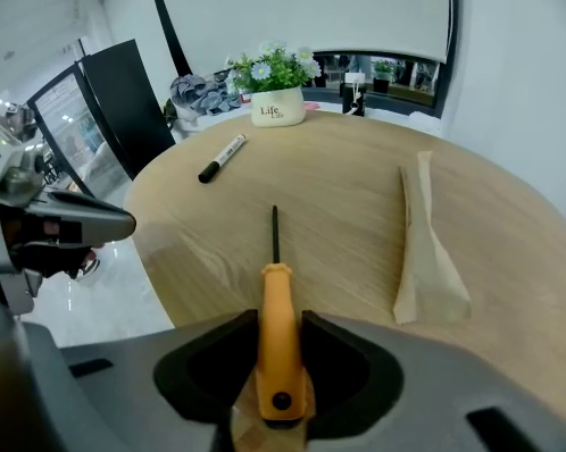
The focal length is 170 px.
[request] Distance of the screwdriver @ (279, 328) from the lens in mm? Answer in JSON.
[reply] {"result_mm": 96}
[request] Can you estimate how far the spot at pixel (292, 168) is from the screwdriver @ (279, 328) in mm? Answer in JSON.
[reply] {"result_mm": 193}
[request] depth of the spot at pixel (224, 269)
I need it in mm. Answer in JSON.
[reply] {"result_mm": 138}
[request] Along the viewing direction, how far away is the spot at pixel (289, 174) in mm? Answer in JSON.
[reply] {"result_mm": 219}
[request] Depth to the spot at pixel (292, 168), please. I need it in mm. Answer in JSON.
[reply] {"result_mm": 227}
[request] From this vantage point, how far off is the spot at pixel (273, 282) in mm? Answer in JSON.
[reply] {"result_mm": 116}
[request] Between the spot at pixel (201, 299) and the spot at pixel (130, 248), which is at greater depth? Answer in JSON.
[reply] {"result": "spot at pixel (130, 248)"}
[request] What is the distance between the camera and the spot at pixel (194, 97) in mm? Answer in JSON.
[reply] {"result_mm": 840}
